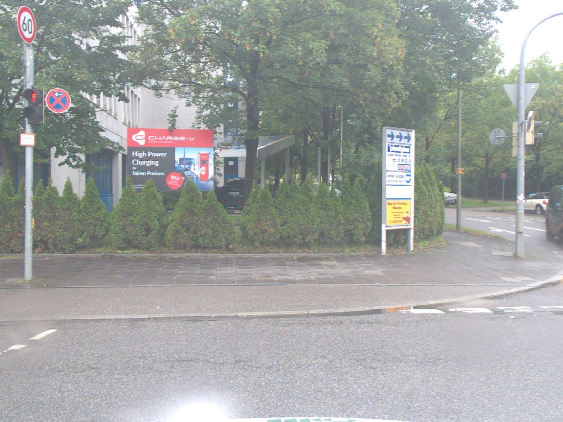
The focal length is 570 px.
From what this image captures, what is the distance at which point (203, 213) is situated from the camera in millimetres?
12467

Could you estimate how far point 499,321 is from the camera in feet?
23.7

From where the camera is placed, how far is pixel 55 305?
8121 millimetres

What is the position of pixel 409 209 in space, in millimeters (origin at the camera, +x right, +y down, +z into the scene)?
(3091, -35, 13668)

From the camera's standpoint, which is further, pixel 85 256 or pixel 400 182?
pixel 400 182

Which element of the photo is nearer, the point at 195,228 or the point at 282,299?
the point at 282,299

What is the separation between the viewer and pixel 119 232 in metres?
12.3

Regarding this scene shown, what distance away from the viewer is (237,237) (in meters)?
12.6

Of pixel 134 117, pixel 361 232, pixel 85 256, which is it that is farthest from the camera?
pixel 134 117

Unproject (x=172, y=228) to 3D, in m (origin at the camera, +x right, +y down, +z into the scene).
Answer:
(-2.39, 0.36, 12.40)

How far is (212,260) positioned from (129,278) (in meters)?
2.43

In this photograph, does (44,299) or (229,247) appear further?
(229,247)

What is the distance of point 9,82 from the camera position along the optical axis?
1176 centimetres

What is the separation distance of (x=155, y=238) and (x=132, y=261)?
847mm

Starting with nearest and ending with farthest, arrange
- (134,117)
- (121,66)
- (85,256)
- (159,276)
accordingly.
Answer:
(159,276) → (85,256) → (121,66) → (134,117)

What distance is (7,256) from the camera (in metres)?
12.0

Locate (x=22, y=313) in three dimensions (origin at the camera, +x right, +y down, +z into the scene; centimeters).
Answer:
(-348, 131, 765)

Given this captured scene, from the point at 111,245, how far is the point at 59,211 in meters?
1.27

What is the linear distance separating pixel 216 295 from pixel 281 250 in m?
4.19

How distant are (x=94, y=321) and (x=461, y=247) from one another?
10442 millimetres

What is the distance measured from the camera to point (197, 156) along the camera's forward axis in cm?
1356

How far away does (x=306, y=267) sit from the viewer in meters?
11.3

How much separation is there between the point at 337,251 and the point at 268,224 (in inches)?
67.5
